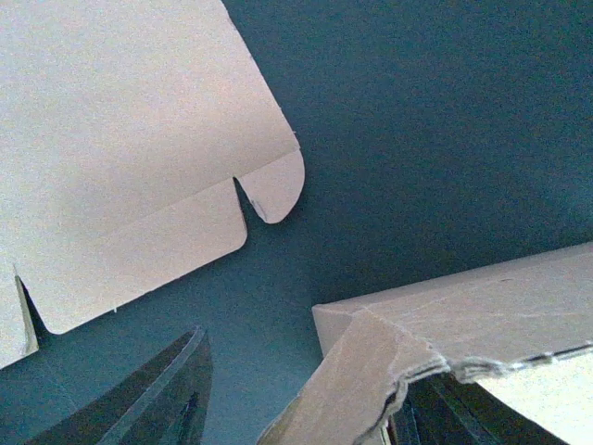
is point (373, 224) further away than 20 cm from cam
True or false?

true

What distance separates point (402, 70) from the camera?

32.4 cm or so.

What distance separates point (145, 358) from the camera?

I'd say 26.9 cm.

